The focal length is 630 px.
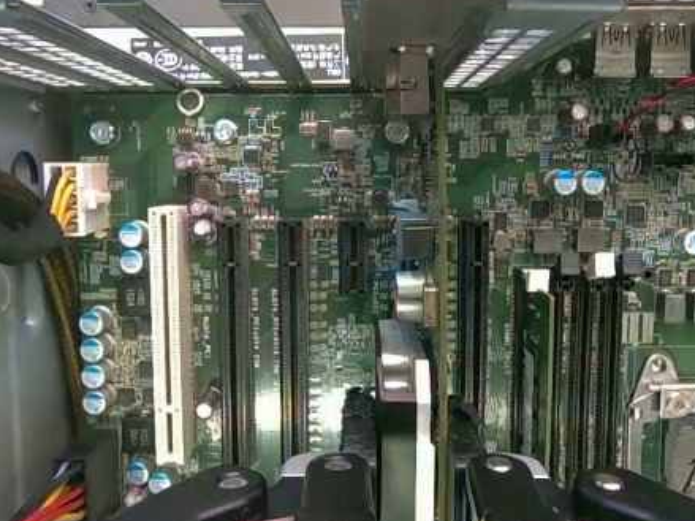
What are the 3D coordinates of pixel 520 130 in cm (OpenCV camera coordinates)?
(5.9, -4.4, 20.9)

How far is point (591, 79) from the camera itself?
0.203m

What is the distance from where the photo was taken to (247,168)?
0.698 feet

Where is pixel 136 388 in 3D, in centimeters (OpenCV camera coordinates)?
(-7.3, 4.4, 22.3)

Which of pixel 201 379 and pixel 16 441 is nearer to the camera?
pixel 16 441

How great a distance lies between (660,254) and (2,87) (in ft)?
0.716

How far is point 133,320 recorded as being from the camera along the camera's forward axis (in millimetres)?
219

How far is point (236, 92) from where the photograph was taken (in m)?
0.210

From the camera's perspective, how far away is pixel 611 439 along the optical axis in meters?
0.221

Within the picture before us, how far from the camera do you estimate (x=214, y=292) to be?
218 mm

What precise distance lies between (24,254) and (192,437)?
89 millimetres

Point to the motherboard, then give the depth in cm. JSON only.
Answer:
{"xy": [662, 201], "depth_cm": 21.1}

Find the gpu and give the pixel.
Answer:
(409,374)

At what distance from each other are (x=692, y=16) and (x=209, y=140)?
15.7 cm

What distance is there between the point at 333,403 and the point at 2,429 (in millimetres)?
102

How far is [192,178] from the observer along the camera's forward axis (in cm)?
21.4

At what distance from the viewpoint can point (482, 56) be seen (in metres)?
0.142
